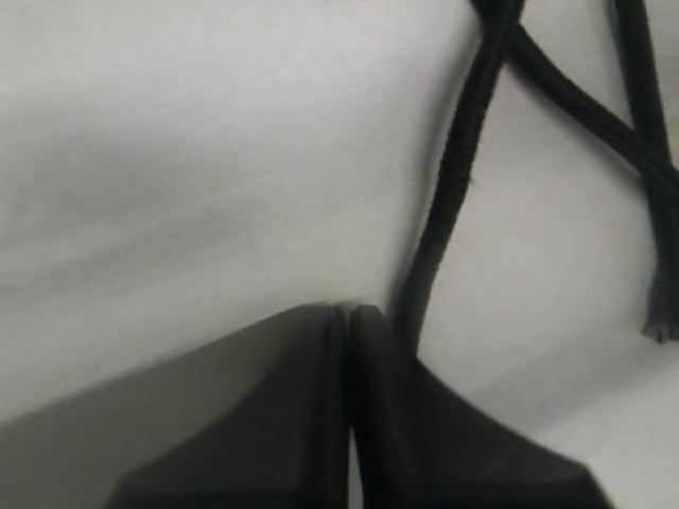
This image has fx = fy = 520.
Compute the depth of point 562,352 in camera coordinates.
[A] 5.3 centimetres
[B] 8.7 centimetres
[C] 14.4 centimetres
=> [C]
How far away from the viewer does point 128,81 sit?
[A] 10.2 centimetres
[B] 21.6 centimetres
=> [A]
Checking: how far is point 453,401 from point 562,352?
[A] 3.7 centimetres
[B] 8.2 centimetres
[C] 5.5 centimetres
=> [B]
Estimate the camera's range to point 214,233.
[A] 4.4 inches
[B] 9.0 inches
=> [A]
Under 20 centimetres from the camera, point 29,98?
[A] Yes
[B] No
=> [A]
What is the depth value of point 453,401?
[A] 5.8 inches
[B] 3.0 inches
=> [B]
